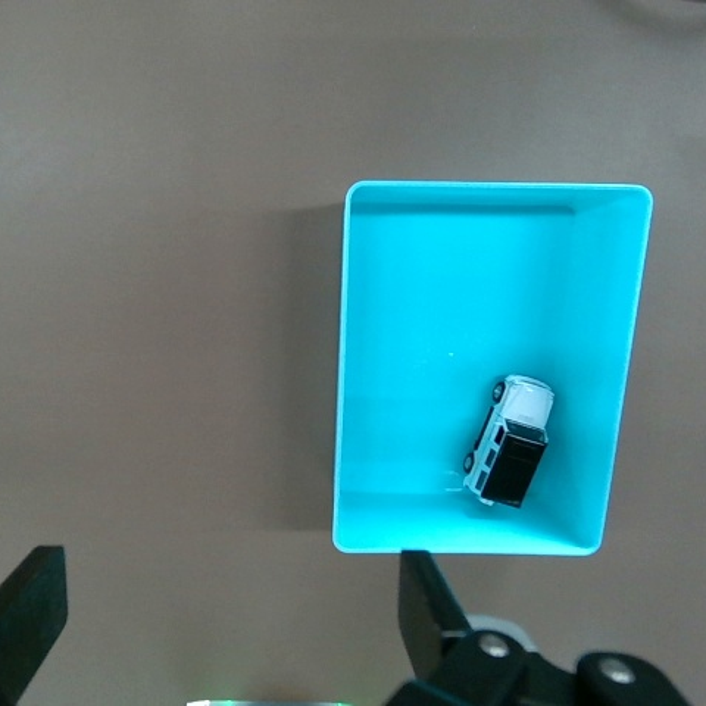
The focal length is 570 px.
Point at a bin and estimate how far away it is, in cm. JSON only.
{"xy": [434, 294], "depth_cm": 56.0}
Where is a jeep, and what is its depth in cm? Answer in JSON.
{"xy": [509, 441], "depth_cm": 54.5}
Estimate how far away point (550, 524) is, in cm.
56.6
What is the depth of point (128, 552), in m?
0.623
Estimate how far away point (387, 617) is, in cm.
63.7
